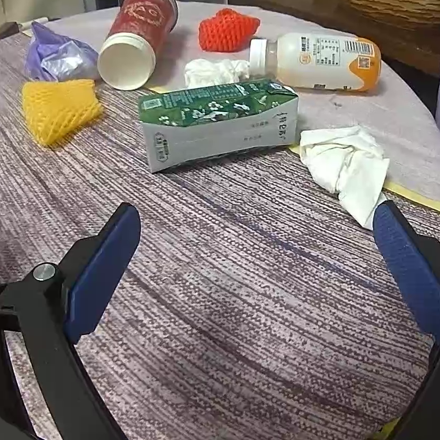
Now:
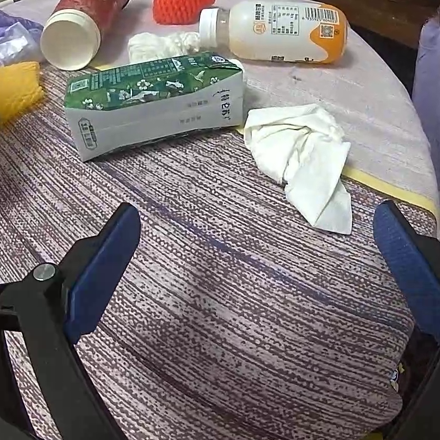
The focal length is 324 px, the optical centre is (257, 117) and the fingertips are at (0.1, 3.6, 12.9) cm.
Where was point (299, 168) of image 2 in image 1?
[348, 180]
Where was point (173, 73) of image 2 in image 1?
[239, 97]
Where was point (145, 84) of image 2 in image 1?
[215, 105]
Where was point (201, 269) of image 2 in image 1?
[269, 264]
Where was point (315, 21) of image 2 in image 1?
[354, 53]
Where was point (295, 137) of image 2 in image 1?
[343, 154]
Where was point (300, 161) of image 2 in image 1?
[349, 174]
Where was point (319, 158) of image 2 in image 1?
[364, 172]
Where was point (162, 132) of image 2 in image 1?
[227, 148]
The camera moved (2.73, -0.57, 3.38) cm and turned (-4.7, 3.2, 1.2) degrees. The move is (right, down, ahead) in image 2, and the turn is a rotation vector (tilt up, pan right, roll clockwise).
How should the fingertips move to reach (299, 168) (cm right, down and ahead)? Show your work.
In image 1: (348, 180)
Lens distortion: too large to triangulate
Depth by eye ~ 18.6 cm
Right of the camera = (x - centre x) * depth / focal length = (299 - 257) * 18.6 / 324 = 2.4 cm
Down from the camera = (y - centre y) * depth / focal length = (168 - 117) * 18.6 / 324 = 2.9 cm
From the fingertips = (right, down, depth) - fingertips = (2.4, 2.9, 18.6) - (0.1, 3.6, 12.9) = (2.3, -0.7, 5.7) cm
Between the fingers? no
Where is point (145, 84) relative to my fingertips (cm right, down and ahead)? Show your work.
In image 1: (215, 105)
Lens distortion: too large to triangulate
Depth by eye ~ 19.4 cm
Right of the camera ~ -7.0 cm
Down from the camera ~ -2.0 cm
From the fingertips = (right, down, depth) - fingertips = (-7.0, -2.0, 19.4) - (0.1, 3.6, 12.9) = (-7.1, -5.6, 6.5) cm
Between the fingers? no
